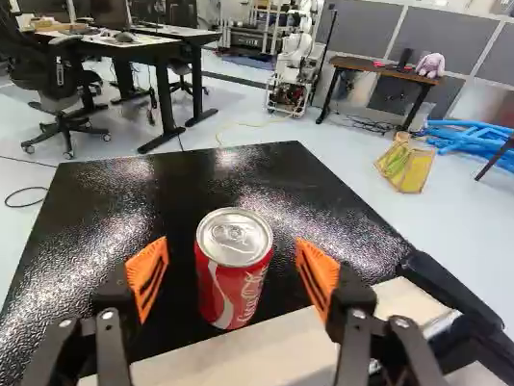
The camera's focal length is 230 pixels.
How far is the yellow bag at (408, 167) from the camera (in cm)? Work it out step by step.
True size: about 41.2 cm
Edges: (379, 158), (427, 174)
Size in the image = sqrt((427 - 379)^2 + (174 - 158)^2) = 51 px
Distance = focal length * true size / size in the image = 230 * 41.2 / 51 = 185.8 cm
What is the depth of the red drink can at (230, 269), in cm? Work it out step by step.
True size: about 5.0 cm
Edges: (196, 269), (267, 269)
Size in the image = 267 - 196 = 71 px
Distance = focal length * true size / size in the image = 230 * 5.0 / 71 = 16.2 cm
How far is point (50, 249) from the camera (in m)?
0.261
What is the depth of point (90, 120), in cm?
228.3
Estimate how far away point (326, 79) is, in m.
2.711
